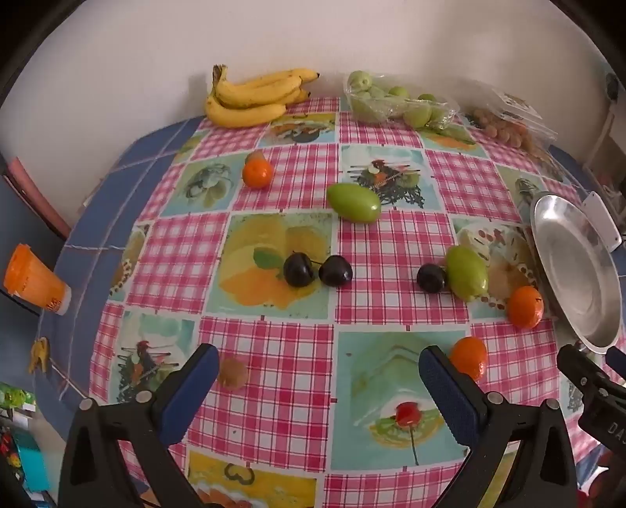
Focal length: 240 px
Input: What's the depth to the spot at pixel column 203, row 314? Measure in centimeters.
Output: 20.5 cm.
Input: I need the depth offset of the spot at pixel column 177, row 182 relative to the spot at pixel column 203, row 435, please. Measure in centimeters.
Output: 15.1 cm.
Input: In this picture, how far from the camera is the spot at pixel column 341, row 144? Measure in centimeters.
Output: 29.7 cm.
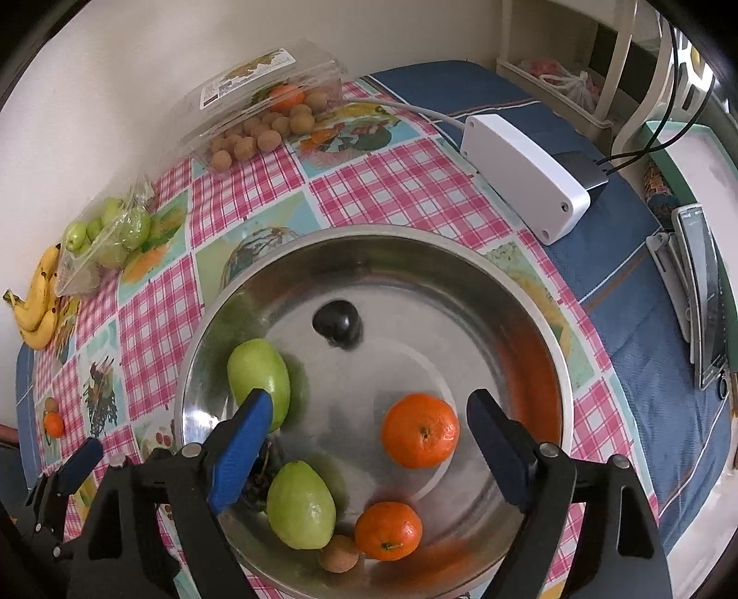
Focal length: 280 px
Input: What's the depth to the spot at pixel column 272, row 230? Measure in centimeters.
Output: 21.2 cm.
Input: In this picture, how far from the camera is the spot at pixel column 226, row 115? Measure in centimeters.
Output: 18.0 cm.
